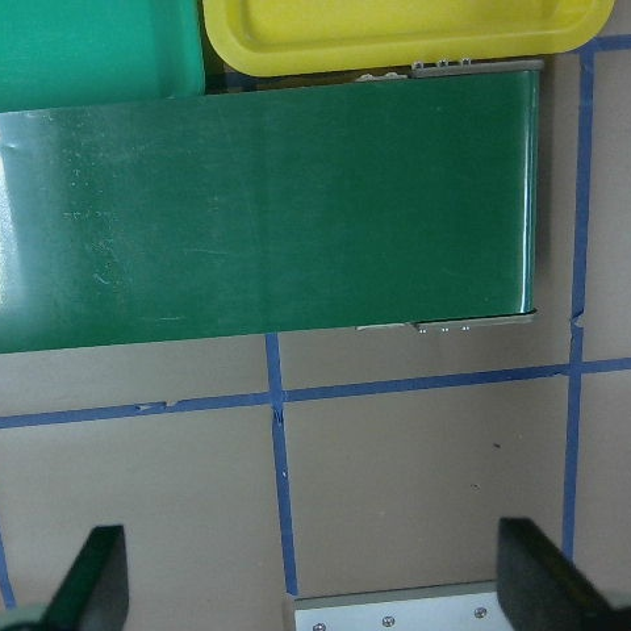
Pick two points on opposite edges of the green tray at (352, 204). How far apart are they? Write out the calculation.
Real size ~ 14.7 cm
Edge pixels: (179, 99), (197, 336)
Size in the image = sqrt((197 - 179)**2 + (336 - 99)**2) = 238 px
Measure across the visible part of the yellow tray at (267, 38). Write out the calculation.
Real size ~ 24.7 cm
Edge pixels: (209, 38), (590, 38)
Size in the image = 590 - 209 = 381 px
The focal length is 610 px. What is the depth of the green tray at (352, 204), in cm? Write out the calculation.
Distance from the camera = focal length * real size / size in the image = 610 * 14.7 / 238 = 37.7 cm
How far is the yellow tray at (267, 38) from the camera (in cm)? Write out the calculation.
Distance from the camera = focal length * real size / size in the image = 610 * 24.7 / 381 = 39.5 cm
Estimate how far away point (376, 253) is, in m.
0.39
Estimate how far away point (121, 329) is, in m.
0.40
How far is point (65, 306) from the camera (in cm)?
39.0
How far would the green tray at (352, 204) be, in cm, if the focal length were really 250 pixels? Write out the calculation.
Distance from the camera = focal length * real size / size in the image = 250 * 14.7 / 238 = 15.4 cm
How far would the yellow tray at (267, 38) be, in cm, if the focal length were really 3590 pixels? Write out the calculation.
Distance from the camera = focal length * real size / size in the image = 3590 * 24.7 / 381 = 232.7 cm
